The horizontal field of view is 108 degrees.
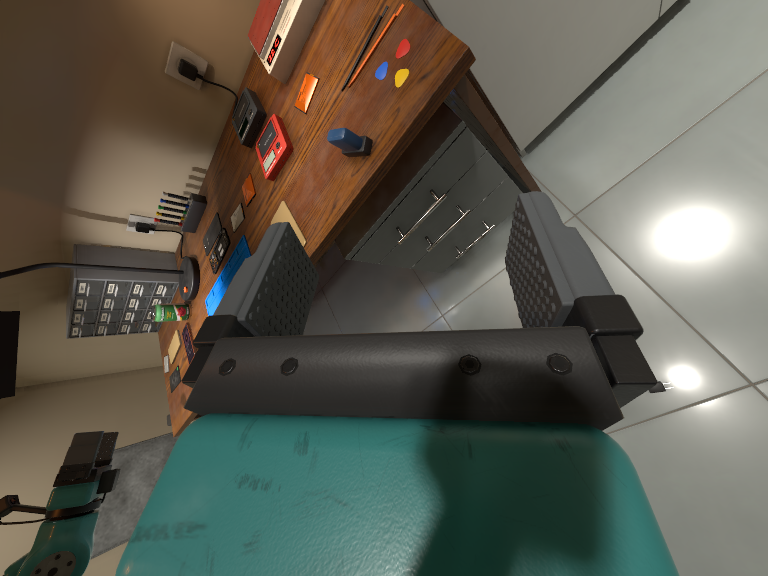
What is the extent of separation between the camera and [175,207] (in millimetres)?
1081

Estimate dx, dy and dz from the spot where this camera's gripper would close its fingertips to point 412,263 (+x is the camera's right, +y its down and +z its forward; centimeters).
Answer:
(9.2, -6.4, 84.5)

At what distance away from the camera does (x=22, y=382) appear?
1463 mm

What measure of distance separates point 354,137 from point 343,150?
4.6 cm

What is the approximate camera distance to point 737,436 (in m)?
0.700

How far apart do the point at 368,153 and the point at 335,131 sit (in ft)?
0.212

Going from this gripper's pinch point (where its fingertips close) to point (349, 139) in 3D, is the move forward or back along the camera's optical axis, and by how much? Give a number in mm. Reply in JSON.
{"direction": "forward", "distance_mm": 334}

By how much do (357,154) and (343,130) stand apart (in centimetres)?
5.5

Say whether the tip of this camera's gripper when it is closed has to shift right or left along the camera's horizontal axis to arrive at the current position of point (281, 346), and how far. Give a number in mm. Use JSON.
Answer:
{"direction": "left", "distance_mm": 35}

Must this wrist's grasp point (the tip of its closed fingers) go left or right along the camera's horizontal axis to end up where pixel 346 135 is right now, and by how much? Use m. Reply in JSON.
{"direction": "left", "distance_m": 0.069}

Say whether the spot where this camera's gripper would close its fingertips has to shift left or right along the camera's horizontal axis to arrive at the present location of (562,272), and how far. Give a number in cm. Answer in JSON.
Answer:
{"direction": "right", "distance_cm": 4.3}

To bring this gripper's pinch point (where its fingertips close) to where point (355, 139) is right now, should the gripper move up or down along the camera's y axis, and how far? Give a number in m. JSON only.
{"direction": "up", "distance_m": 0.230}

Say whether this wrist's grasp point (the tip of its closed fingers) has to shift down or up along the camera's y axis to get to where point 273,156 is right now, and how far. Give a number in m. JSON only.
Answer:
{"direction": "up", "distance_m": 0.295}

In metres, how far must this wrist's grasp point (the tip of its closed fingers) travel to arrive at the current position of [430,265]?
0.950

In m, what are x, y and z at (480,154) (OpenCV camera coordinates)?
(0.229, -0.317, 0.660)

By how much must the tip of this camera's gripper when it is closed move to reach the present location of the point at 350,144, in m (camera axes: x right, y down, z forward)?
(-0.065, -0.222, 0.343)

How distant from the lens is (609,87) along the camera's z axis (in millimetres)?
880

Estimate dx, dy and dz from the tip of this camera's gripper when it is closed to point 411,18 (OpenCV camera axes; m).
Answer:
(0.037, -0.414, 0.321)

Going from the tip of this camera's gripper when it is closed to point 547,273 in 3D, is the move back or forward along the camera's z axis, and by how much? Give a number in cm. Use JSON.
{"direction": "back", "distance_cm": 4.7}

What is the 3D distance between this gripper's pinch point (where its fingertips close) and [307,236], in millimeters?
522
